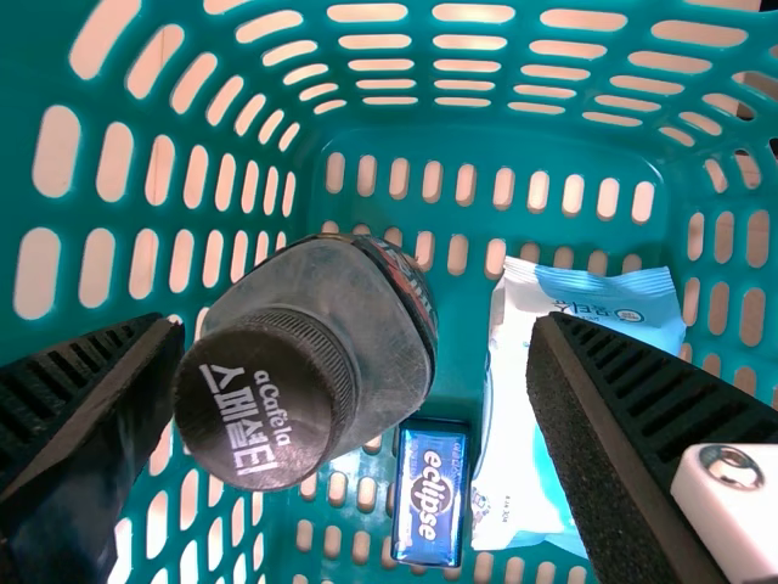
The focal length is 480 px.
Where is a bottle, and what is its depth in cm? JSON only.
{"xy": [365, 329], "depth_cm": 12.4}
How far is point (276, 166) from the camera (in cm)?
22.4
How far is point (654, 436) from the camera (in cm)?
7.4
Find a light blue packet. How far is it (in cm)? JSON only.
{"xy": [513, 420], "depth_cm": 21.7}
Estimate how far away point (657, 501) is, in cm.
6.5
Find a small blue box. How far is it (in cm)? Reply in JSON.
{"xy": [430, 492], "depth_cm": 24.6}
